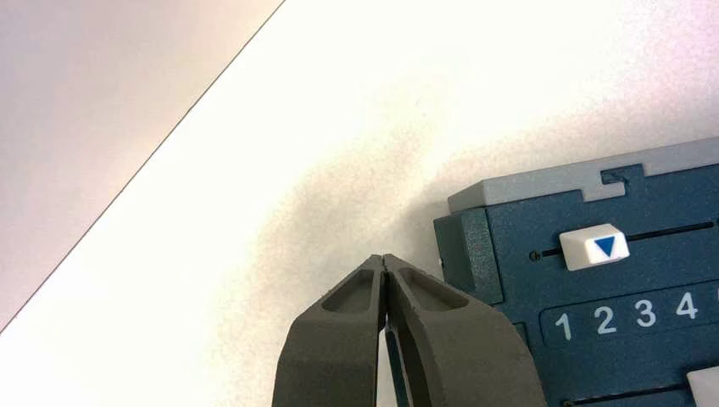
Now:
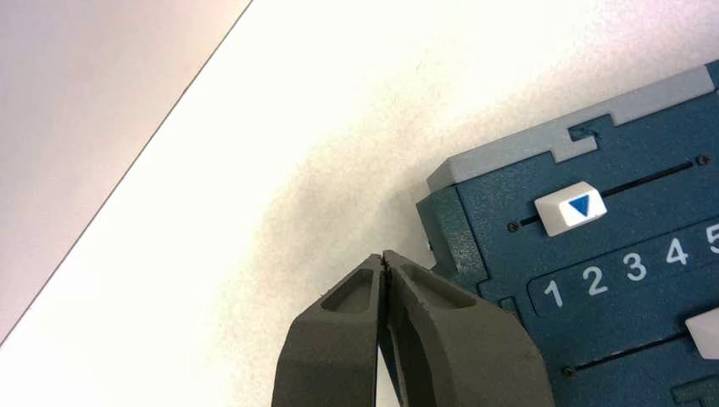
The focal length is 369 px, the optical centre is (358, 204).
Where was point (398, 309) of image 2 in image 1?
on the gripper
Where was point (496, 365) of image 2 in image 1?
on the gripper
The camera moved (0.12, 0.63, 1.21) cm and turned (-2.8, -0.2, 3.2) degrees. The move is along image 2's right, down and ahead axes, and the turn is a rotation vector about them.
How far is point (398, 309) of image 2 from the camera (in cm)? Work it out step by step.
Same point in image 1: it moves with the camera, so can't triangulate
Depth by eye ≈ 11.3 cm
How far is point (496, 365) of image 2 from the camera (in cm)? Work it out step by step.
Same point in image 1: it moves with the camera, so can't triangulate
Depth by eye ≈ 7.0 cm
